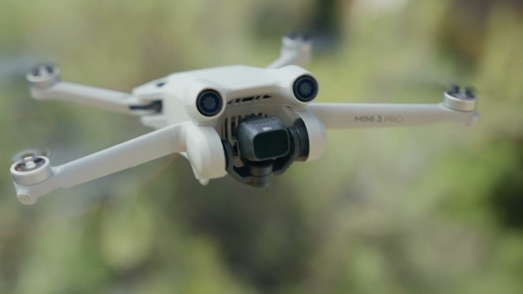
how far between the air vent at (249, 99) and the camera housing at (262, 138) 3.0 cm
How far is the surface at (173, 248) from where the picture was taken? 43.6 cm
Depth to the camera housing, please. 30.6 cm
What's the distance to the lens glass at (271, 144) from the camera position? 30.9 cm
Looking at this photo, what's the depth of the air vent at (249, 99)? 32.8 cm
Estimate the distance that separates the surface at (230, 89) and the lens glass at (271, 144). 3.3 cm
